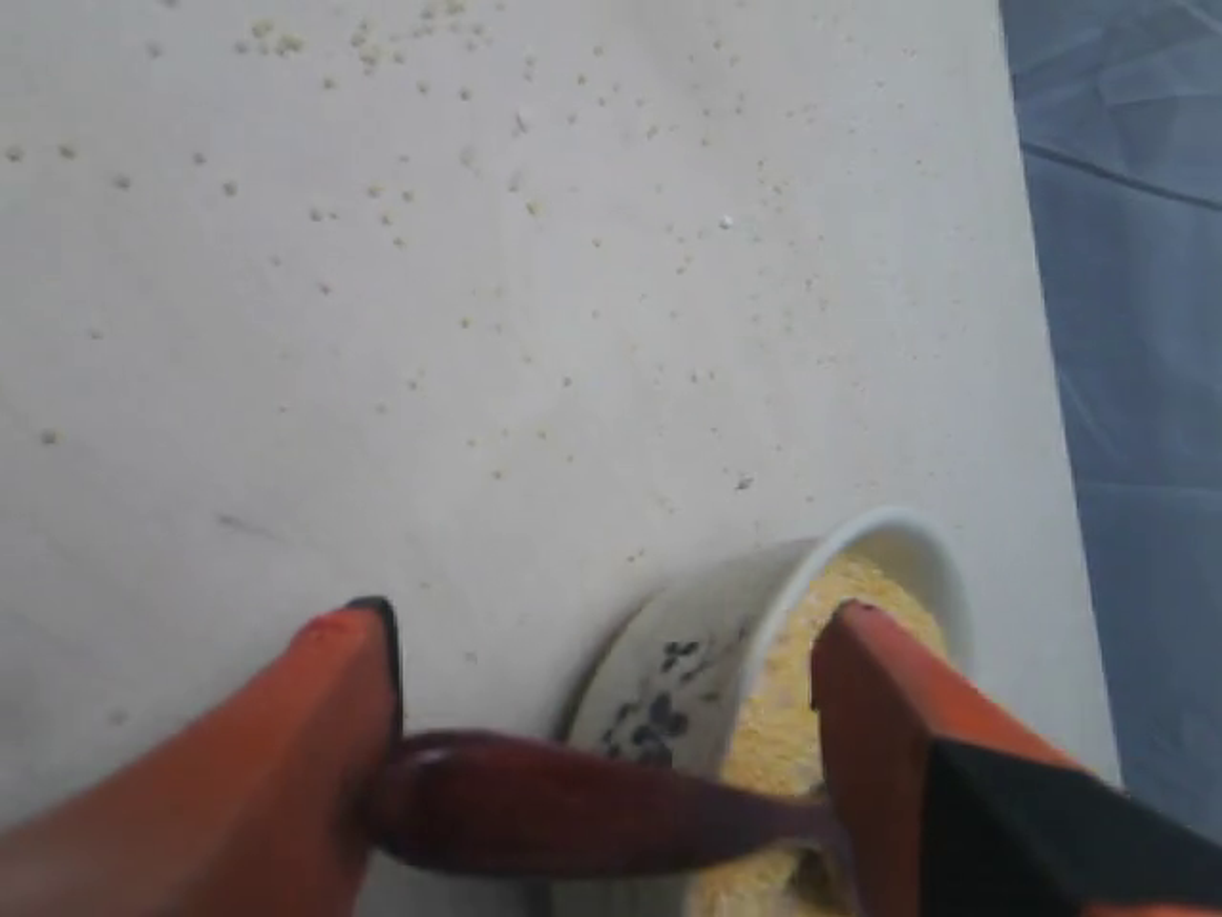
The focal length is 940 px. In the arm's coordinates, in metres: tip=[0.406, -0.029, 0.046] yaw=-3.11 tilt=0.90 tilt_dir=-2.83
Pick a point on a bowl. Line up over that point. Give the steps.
Bowl: pixel (673, 705)
Where the gripper would land: (362, 580)
Gap right in the image ≈ 0.030 m
Gap up in the image ≈ -0.021 m
Image right, in the arm's axes = (cos(yaw), sin(yaw)) = (cos(-3.11), sin(-3.11)) = (-1.000, -0.032)
Image up, in the arm's axes = (-sin(yaw), cos(yaw)) = (0.032, -1.000)
Move = gap right * image right + gap up * image up = 0.030 * (-1.000, -0.032) + (-0.021) * (0.032, -1.000) = (-0.031, 0.020) m
New position = tip + move = (0.406, -0.029) + (-0.031, 0.020) = (0.375, -0.009) m
Distance to move = sqrt((-0.031)^2 + 0.020^2) = 0.037 m
Lined up before moving (within 0.02 m)? 0.037 >= 0.02, so no
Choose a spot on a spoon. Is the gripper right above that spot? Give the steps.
Spoon: pixel (556, 805)
Where the gripper would land: (362, 580)
Gap right in the image ≈ -0.019 m (measured parallel to the ground, though from here the point appears right of the landing spot)
Gap up in the image ≈ -0.008 m
Image right, in the arm's axes = (cos(yaw), sin(yaw)) = (cos(-3.11), sin(-3.11)) = (-1.000, -0.032)
Image up, in the arm's axes = (-sin(yaw), cos(yaw)) = (0.032, -1.000)
Move = gap right * image right + gap up * image up = -0.019 * (-1.000, -0.032) + (-0.008) * (0.032, -1.000) = (0.019, 0.009) m
New position = tip + move = (0.406, -0.029) + (0.019, 0.009) = (0.425, -0.020) m
Distance to move = sqrt(0.019^2 + 0.009^2) = 0.021 m
Lined up (within 0.02 m)? 0.021 >= 0.02, so no
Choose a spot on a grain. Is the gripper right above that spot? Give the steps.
Grain: pixel (783, 734)
Where the gripper would land: (362, 580)
Gap right in the image ≈ 0.056 m
Gap up in the image ≈ -0.034 m
Image right, in the arm's axes = (cos(yaw), sin(yaw)) = (cos(-3.11), sin(-3.11)) = (-1.000, -0.032)
Image up, in the arm's axes = (-sin(yaw), cos(yaw)) = (0.032, -1.000)
Move = gap right * image right + gap up * image up = 0.056 * (-1.000, -0.032) + (-0.034) * (0.032, -1.000) = (-0.057, 0.032) m
New position = tip + move = (0.406, -0.029) + (-0.057, 0.032) = (0.349, 0.003) m
Distance to move = sqrt((-0.057)^2 + 0.032^2) = 0.065 m
Lined up (within 0.02 m)? 0.065 >= 0.02, so no
